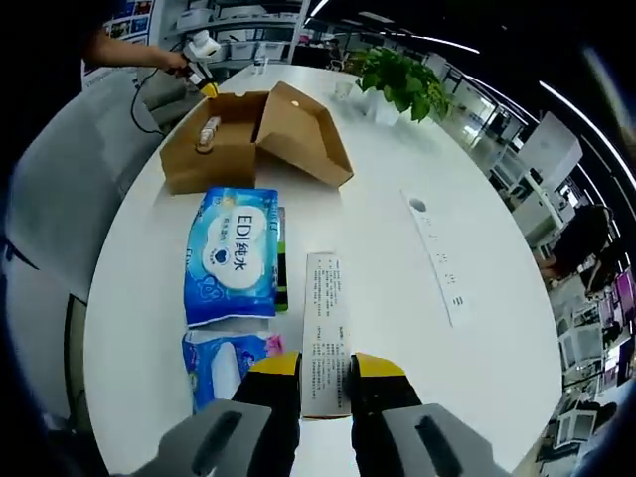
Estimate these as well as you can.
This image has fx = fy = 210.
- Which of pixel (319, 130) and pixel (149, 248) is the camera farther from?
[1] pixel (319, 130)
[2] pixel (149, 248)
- 1
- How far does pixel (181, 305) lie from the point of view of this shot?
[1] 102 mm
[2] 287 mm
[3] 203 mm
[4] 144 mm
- 3
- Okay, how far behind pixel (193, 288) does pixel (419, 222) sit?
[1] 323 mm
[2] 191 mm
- 2
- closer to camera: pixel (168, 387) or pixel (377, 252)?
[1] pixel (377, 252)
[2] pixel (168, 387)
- 2
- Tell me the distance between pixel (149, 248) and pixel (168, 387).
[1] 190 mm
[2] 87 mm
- 1
